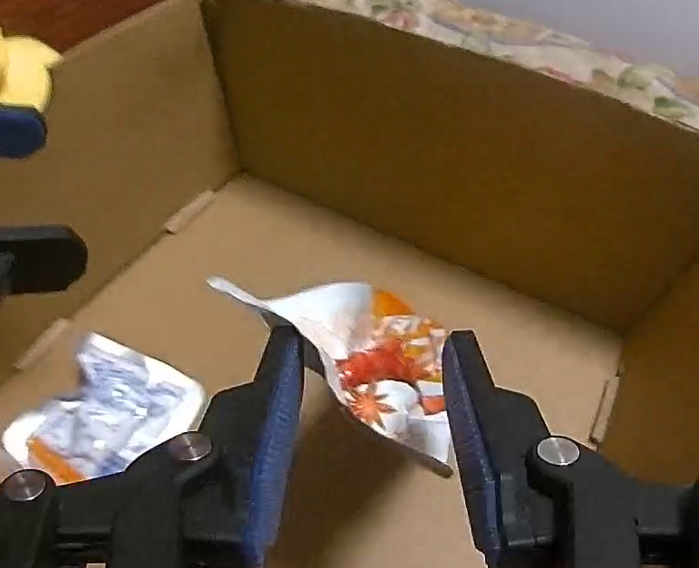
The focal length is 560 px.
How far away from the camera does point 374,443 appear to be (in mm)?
235

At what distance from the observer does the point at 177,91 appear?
0.282 metres

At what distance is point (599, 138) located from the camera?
20.9 cm

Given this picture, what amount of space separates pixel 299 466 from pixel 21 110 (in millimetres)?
173

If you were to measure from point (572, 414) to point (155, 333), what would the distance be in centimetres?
20.6

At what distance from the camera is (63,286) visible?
0.129 meters

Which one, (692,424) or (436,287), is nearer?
(692,424)

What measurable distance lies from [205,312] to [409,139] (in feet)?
0.443

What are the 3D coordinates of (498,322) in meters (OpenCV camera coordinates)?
(0.075, 0.021, 0.277)

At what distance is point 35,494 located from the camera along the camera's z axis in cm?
6.9

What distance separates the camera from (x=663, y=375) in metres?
0.202

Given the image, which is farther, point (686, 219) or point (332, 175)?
point (332, 175)

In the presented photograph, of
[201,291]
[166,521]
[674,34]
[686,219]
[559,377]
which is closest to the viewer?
[166,521]

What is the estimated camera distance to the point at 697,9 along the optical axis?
138.8 centimetres

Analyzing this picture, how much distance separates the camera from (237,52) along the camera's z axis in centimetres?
28.7

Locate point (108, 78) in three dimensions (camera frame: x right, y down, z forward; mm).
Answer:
(-120, -97, 242)

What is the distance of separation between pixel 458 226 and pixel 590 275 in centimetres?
7.3
